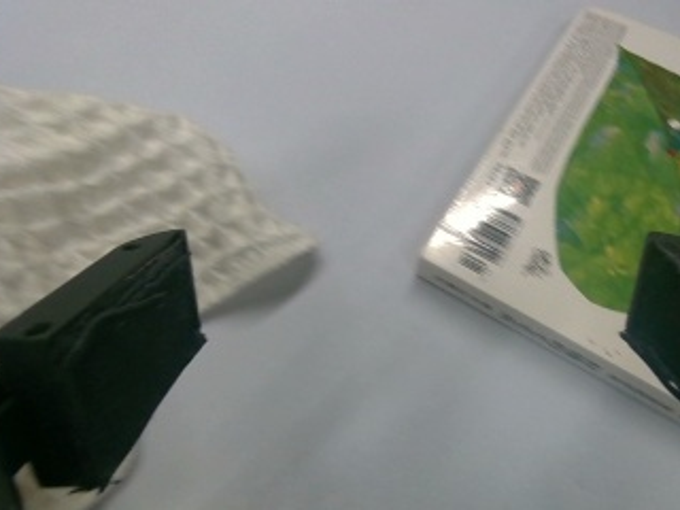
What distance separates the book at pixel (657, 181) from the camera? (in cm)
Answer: 17.8 centimetres
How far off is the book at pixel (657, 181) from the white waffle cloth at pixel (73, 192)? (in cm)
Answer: 22.7 centimetres
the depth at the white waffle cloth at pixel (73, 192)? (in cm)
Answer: 17.6 centimetres
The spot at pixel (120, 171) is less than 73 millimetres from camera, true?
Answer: no
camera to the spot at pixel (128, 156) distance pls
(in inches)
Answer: 7.1 inches
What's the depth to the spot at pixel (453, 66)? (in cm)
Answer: 22.9 centimetres
